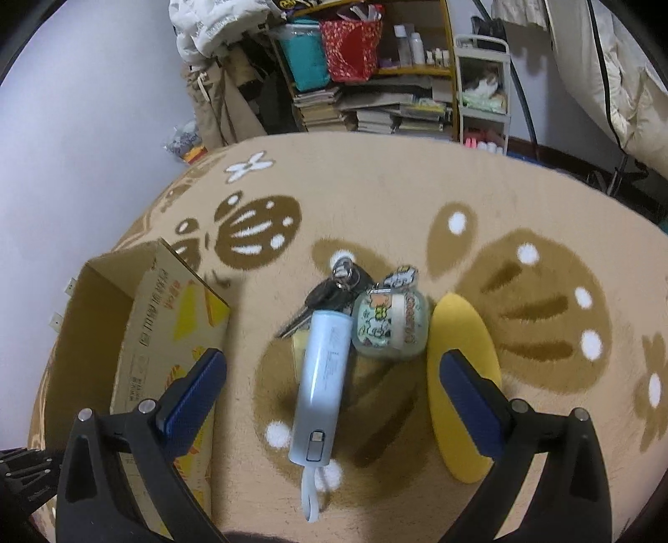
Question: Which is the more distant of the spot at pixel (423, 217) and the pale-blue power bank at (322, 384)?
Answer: spot at pixel (423, 217)

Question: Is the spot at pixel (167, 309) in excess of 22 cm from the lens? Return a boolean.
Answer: false

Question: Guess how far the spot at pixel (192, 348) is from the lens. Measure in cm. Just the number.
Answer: 17.2

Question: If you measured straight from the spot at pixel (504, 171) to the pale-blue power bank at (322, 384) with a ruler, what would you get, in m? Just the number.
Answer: 0.325

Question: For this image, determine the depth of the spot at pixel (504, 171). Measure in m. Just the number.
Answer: 0.258

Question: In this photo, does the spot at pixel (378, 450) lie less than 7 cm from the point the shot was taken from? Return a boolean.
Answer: false

